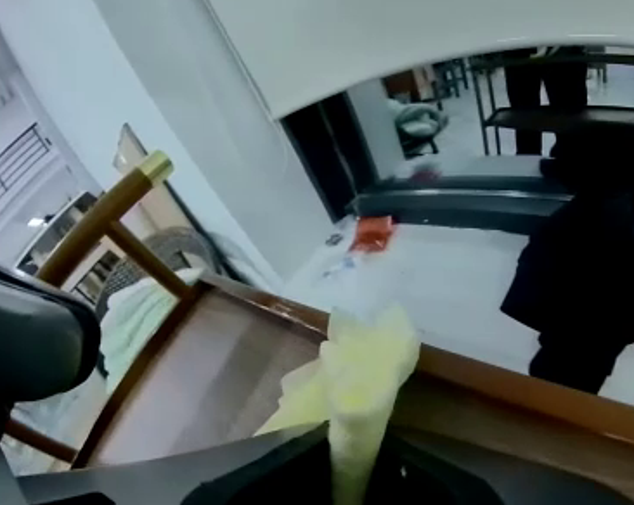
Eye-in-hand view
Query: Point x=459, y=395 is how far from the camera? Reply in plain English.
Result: Close to 85 millimeters.
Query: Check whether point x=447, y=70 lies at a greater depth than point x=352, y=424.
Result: yes
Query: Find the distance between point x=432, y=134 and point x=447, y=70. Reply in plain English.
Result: About 3618 millimeters, straight-line.
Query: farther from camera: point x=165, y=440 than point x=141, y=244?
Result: no
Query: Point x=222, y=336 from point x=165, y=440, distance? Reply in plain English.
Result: About 92 millimeters.
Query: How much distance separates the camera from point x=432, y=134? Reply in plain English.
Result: That's 1162 millimeters.
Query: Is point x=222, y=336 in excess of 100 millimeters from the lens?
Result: yes
